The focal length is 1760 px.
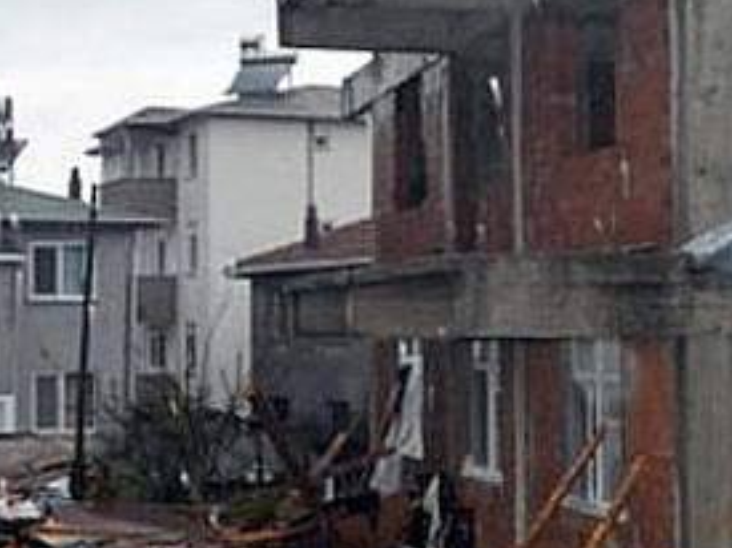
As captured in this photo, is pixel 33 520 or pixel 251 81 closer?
pixel 33 520

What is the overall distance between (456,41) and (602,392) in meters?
4.43

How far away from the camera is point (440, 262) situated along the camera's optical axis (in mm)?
11488

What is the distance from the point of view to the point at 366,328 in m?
13.2

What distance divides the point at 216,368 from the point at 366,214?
670cm

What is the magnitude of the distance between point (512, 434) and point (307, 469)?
3.91 m

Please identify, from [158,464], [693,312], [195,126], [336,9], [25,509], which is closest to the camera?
[693,312]

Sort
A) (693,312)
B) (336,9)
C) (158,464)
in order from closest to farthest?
(693,312) → (336,9) → (158,464)

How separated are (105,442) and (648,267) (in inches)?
739

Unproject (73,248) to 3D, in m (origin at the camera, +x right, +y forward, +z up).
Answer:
(-6.61, 40.48, 0.57)

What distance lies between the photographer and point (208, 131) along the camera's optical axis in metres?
46.4

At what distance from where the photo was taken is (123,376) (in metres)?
42.1

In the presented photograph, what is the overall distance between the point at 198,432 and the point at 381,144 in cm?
594

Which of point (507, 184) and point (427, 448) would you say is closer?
point (507, 184)

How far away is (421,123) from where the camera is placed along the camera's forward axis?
64.9ft

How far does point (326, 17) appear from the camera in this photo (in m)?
14.9

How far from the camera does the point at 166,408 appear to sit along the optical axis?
26154 mm

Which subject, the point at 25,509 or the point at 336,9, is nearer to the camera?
the point at 336,9

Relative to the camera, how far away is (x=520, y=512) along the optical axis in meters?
15.2

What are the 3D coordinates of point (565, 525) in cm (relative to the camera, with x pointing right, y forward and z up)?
(159, 1396, -201)

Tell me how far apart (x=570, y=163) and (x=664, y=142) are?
7.71ft

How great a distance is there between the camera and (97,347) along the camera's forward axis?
43.0 meters

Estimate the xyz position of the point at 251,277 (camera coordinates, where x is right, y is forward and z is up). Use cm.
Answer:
(-244, 3797, -9)
